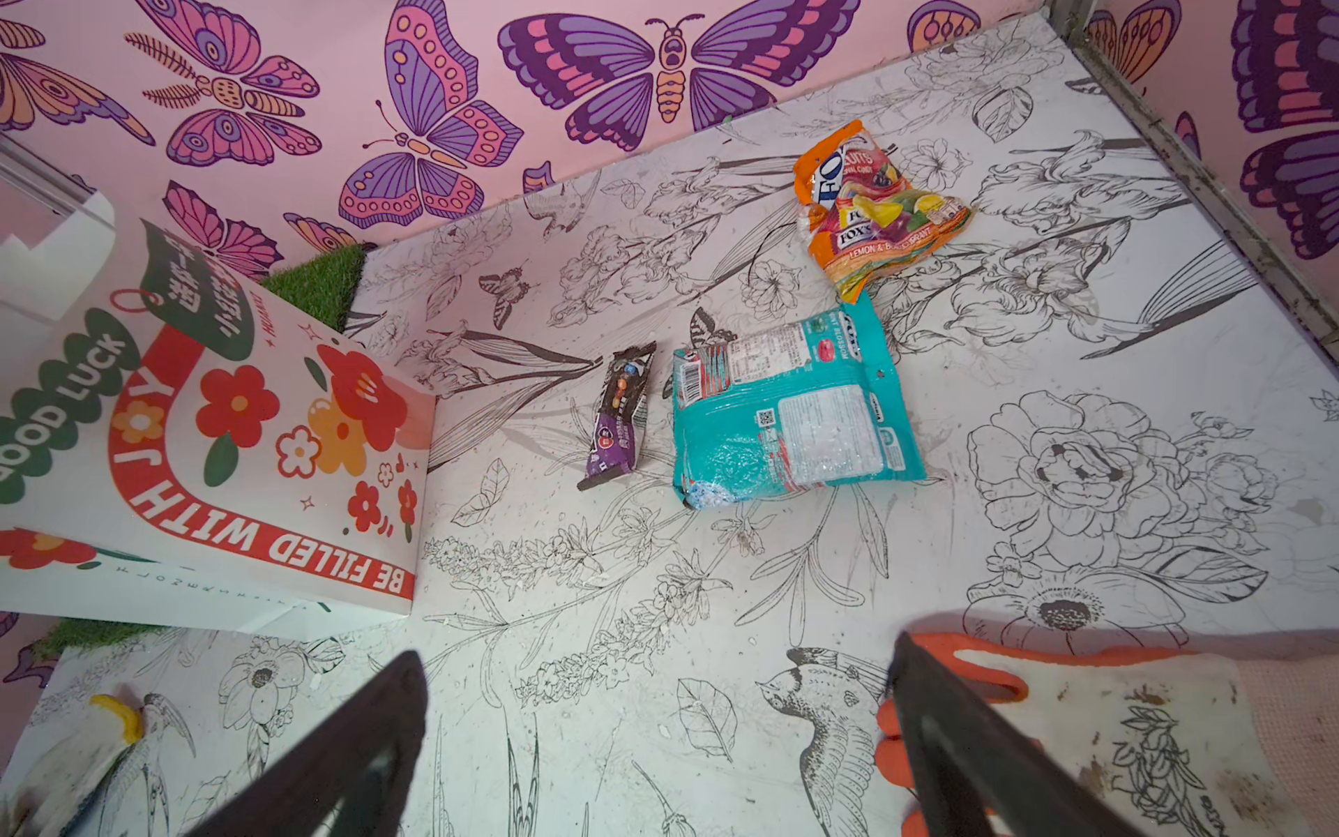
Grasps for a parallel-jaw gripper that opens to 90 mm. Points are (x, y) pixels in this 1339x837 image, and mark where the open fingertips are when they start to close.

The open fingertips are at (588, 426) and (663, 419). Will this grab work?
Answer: Yes

